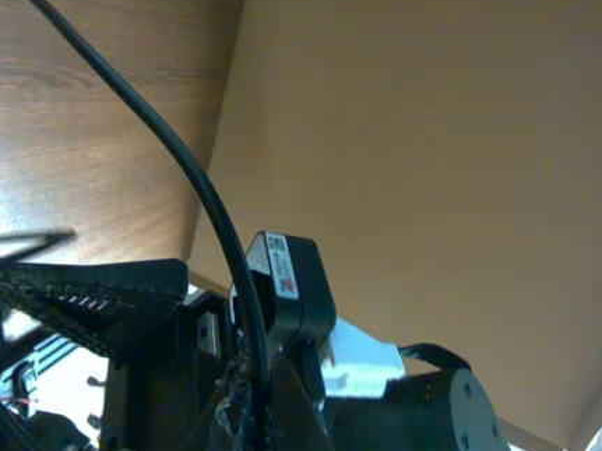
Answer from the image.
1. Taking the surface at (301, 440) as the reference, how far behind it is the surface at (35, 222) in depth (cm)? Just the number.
43.2
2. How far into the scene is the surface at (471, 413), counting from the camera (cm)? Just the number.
20.3
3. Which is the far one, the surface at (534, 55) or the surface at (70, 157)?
surface at (534, 55)
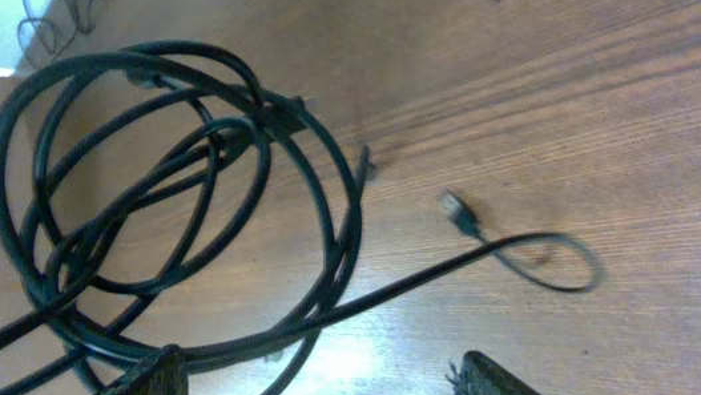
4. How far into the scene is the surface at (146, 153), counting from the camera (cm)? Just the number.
55.9
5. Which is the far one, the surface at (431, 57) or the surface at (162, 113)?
surface at (162, 113)
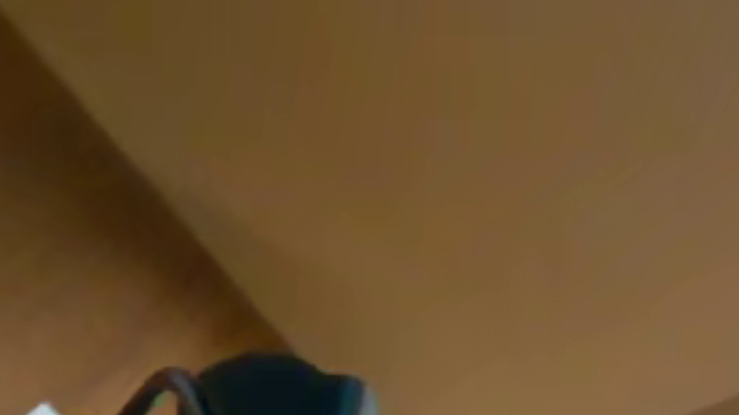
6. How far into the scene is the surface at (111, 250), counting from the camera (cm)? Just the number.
87.8
